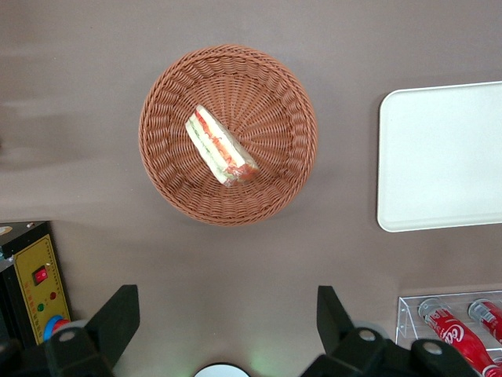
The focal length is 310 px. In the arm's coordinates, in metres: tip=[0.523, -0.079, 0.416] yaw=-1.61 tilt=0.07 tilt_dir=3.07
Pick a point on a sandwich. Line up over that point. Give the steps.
Sandwich: at (220, 146)
Going straight down, the gripper lands at: (245, 169)
Gap right in the picture ≈ -0.034 m
Gap up in the picture ≈ 0.051 m
Picture right, in the arm's axes = (cos(yaw), sin(yaw)) = (cos(-1.61), sin(-1.61)) = (-0.039, -0.999)
Picture up, in the arm's axes = (-sin(yaw), cos(yaw)) = (0.999, -0.039)
Move = gap right × picture right + gap up × picture up = -0.034 × (-0.039, -0.999) + 0.051 × (0.999, -0.039) = (0.052, 0.032) m
Goal = tip + move = (0.523, -0.079) + (0.052, 0.032) = (0.575, -0.047) m
Length of the move = √(0.052² + 0.032²) = 0.061 m
Lined up before moving (within 0.02 m)? 0.061 ≥ 0.02, so no
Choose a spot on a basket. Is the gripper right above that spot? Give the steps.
Basket: at (169, 94)
Going straight down, the gripper lands at: (245, 169)
Gap right in the picture ≈ -0.123 m
Gap up in the picture ≈ 0.132 m
Picture right, in the arm's axes = (cos(yaw), sin(yaw)) = (cos(-1.61), sin(-1.61)) = (-0.039, -0.999)
Picture up, in the arm's axes = (-sin(yaw), cos(yaw)) = (0.999, -0.039)
Move = gap right × picture right + gap up × picture up = -0.123 × (-0.039, -0.999) + 0.132 × (0.999, -0.039) = (0.137, 0.118) m
Goal = tip + move = (0.523, -0.079) + (0.137, 0.118) = (0.660, 0.039) m
Length of the move = √(0.137² + 0.118²) = 0.181 m
Lined up (within 0.02 m)? 0.181 ≥ 0.02, so no
